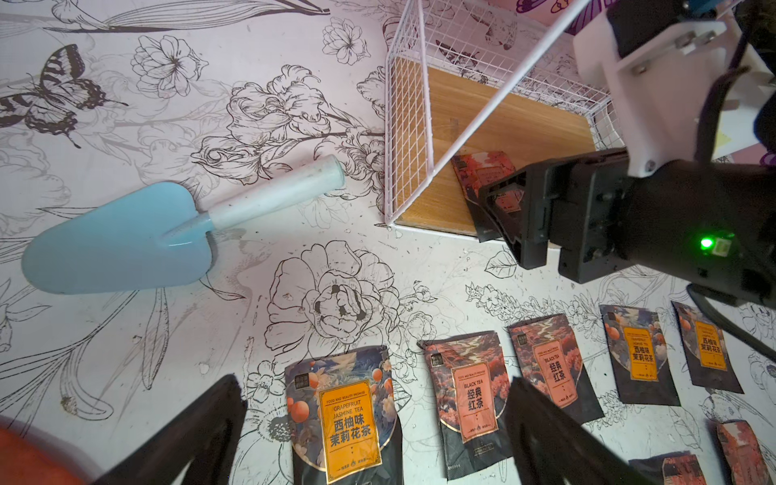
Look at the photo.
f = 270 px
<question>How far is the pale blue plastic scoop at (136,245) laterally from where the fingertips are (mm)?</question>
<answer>left 159</answer>
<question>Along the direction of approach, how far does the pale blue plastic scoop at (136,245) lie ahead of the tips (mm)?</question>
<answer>98</answer>
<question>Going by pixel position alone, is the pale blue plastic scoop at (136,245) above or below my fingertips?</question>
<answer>above</answer>
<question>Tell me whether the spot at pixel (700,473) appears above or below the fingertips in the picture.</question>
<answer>below</answer>
